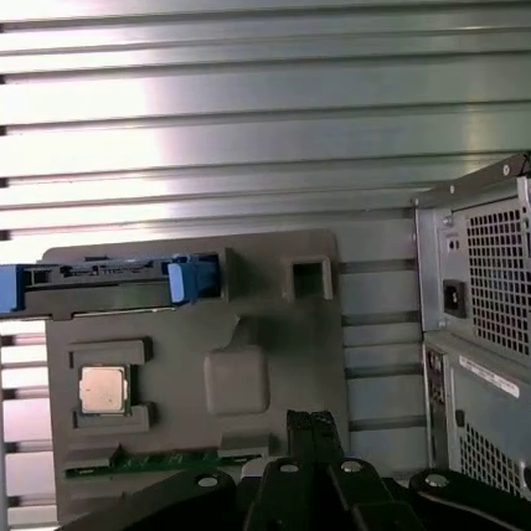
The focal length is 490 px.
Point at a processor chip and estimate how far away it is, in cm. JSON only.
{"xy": [103, 382], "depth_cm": 34.5}
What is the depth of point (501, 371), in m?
0.241
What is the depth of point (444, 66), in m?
0.379
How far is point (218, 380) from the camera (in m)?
0.223
